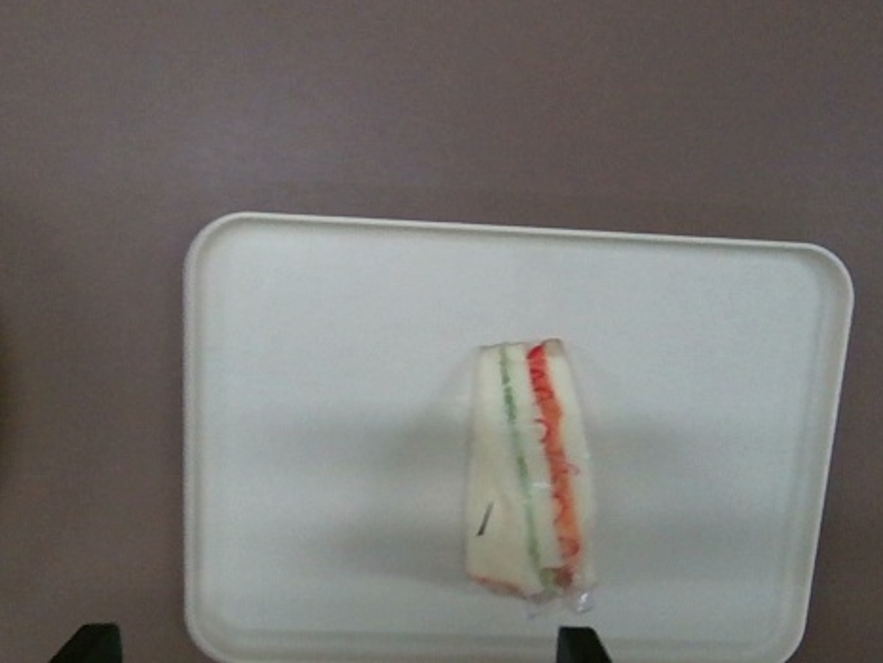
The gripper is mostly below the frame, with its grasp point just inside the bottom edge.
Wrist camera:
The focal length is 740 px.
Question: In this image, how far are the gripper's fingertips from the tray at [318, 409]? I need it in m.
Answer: Roughly 0.27 metres.

